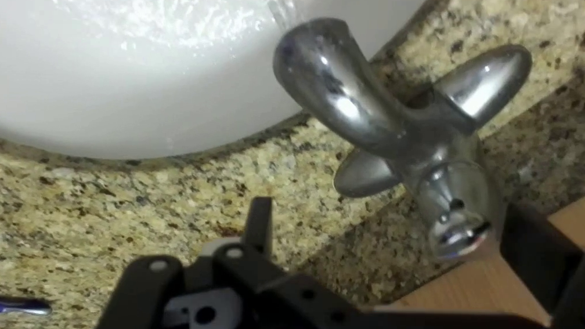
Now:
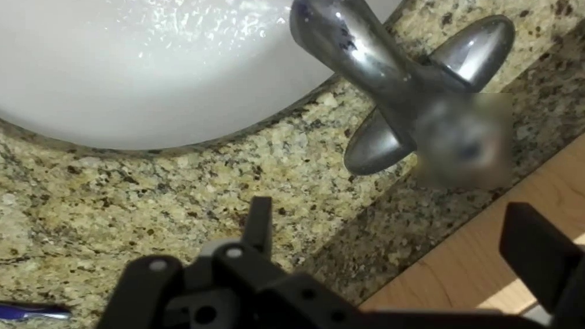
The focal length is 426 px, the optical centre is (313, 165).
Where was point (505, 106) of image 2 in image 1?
[511, 141]
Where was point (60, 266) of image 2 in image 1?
[37, 266]
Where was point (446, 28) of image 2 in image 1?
[455, 56]
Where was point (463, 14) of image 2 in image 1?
[476, 42]
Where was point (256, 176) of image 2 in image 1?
[240, 193]
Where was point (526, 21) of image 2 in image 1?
[545, 51]
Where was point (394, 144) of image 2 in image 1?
[386, 172]
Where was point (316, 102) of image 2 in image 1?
[306, 124]
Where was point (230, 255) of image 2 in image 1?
on the gripper
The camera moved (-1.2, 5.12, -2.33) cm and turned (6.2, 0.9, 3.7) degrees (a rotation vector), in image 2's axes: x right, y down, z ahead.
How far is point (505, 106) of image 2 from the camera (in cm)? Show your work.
Same point in image 1: (511, 141)
Lens distortion: small
Without the rotation = (511, 141) rotated by (-6.2, -0.9, -3.7) degrees = (502, 175)
Shift in y = 175 - 106 = 69 px
Pixels from centre = 175 - 165 = 10 px
Depth = (focal length · move down - pixels from centre · move ahead) / shift = (426 · 5.12 - 10 · (-2.33)) / 69 = (2181.12 - (-23.3)) / 69 = 2204.42 / 69 = 31.9 cm
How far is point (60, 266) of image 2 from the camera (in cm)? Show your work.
Same point in image 1: (37, 266)
Lens distortion: small
Without the rotation = (37, 266) rotated by (-6.2, -0.9, -3.7) degrees = (26, 336)
Shift in y = 336 - 266 = 70 px
Pixels from centre = 336 - 165 = 171 px
Depth = (focal length · move down - pixels from centre · move ahead) / shift = (426 · 5.12 - 171 · (-2.33)) / 70 = (2181.12 - (-398.43)) / 70 = 2579.55 / 70 = 36.9 cm
